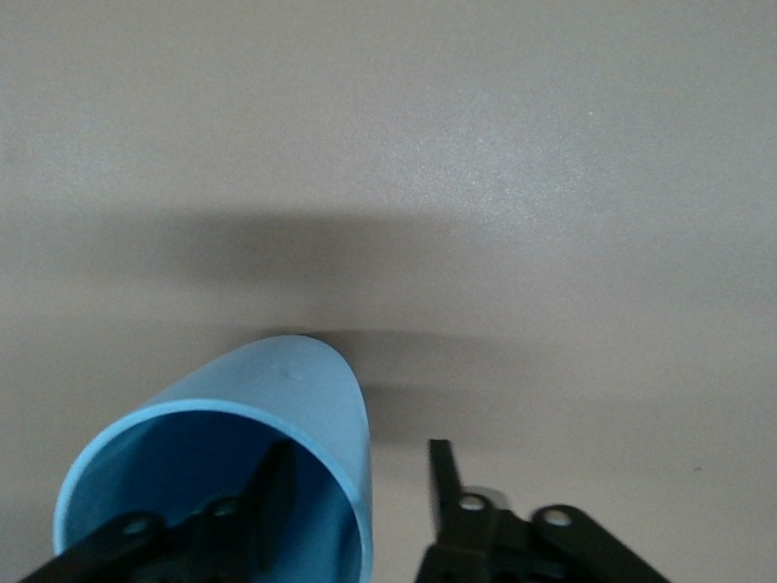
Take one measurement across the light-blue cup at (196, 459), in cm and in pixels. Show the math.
Real size ≈ 7.5 cm
Edges: (77, 459), (369, 459)
Apparent size = 369 − 77 = 292 px
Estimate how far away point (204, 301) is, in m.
0.20
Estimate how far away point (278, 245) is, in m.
0.20
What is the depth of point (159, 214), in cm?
19.8
